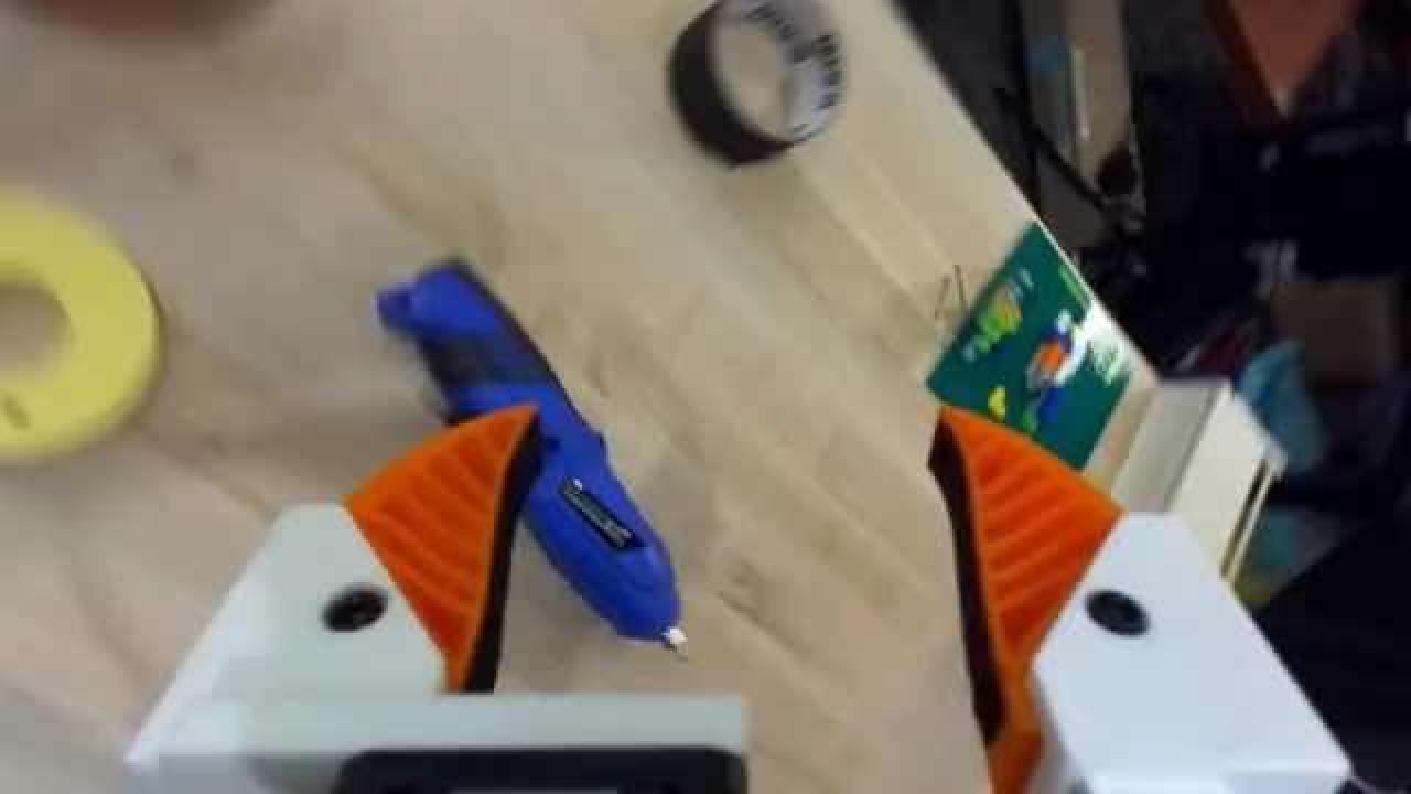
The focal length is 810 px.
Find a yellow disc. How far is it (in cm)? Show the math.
Position in the image: (67, 400)
Edge pixels: (79, 219), (79, 444)
Span in the image = 444 − 219 = 225 px
Actual span ≈ 8.4 cm
Depth = focal length × actual span ÷ span in the image = 810 × 8.4 ÷ 225 = 30.2 cm
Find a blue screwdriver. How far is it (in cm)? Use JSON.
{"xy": [492, 373], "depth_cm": 36.1}
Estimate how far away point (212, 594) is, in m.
0.338
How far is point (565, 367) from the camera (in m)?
0.416
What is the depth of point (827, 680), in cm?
49.8
